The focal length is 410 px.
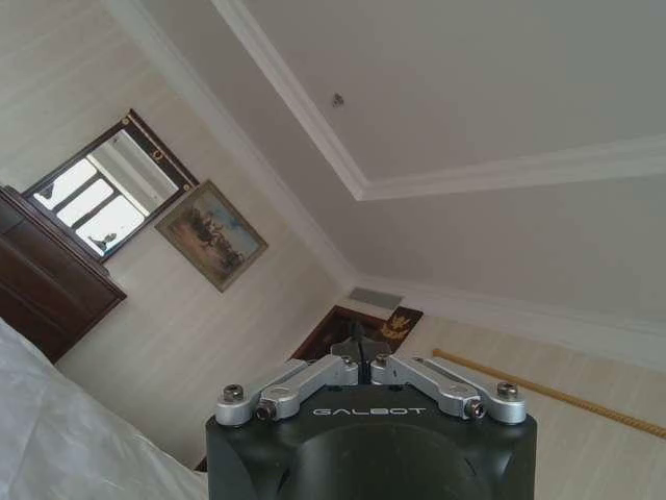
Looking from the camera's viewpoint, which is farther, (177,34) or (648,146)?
(177,34)

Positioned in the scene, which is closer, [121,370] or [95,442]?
[95,442]

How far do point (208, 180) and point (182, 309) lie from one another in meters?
1.117

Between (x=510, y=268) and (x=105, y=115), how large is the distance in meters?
3.092

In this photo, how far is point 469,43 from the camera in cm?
176.5

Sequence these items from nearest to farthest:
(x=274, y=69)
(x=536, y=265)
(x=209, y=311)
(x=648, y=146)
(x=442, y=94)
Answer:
1. (x=648, y=146)
2. (x=442, y=94)
3. (x=536, y=265)
4. (x=274, y=69)
5. (x=209, y=311)

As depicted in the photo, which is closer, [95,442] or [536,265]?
[95,442]

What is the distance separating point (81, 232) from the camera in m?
3.000

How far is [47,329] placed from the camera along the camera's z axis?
8.440ft

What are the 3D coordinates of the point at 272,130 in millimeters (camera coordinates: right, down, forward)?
(-493, -982, 3214)

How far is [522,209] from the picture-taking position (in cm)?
213.0

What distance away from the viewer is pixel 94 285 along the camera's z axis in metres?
2.700

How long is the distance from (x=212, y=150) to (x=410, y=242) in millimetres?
1849

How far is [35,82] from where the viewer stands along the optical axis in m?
2.834

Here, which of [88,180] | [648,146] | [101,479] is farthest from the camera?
[88,180]

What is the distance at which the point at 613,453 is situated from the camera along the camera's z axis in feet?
6.028

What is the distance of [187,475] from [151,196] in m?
2.292

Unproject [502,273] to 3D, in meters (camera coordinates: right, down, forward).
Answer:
(1.087, 0.113, 2.667)

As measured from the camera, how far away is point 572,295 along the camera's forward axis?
7.790ft

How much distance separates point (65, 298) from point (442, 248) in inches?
99.53

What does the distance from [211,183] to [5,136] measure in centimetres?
141.0

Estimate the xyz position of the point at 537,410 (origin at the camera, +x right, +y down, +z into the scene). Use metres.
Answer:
(1.075, 0.822, 2.169)

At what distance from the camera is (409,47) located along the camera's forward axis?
1977mm
